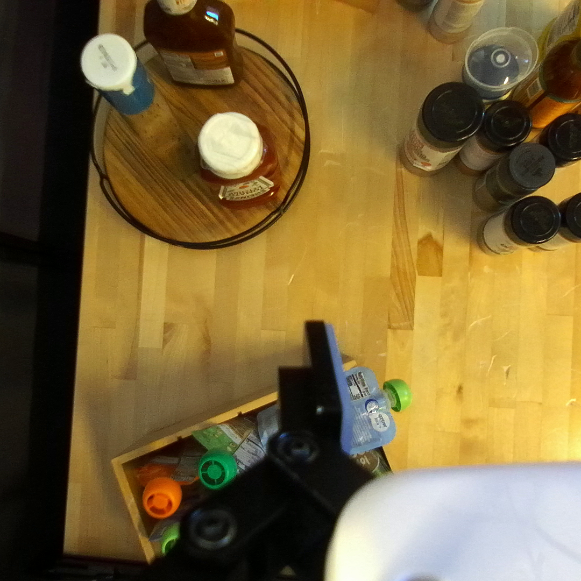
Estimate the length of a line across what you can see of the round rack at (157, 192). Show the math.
Real size ~ 25.0 cm
Edge pixels: (91, 157), (308, 127)
Size in the image = sqrt((308 - 91)**2 + (157 - 127)**2) = 219 px
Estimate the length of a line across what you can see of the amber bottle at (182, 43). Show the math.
Real size ~ 8.0 cm
Edge pixels: (150, 43), (235, 43)
Size in the image = 235 - 150 = 85 px
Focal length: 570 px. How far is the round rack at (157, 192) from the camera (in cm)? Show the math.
Depth = focal length * real size / size in the image = 570 * 25.0 / 219 = 65.1 cm
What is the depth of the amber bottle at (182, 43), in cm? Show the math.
Depth = focal length * real size / size in the image = 570 * 8.0 / 85 = 53.6 cm
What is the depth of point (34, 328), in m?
0.86
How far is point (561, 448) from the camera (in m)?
0.61
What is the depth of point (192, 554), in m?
0.09
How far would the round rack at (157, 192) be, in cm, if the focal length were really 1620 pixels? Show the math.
Depth = focal length * real size / size in the image = 1620 * 25.0 / 219 = 184.9 cm
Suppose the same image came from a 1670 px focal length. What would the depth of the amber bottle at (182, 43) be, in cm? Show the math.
Depth = focal length * real size / size in the image = 1670 * 8.0 / 85 = 157.2 cm
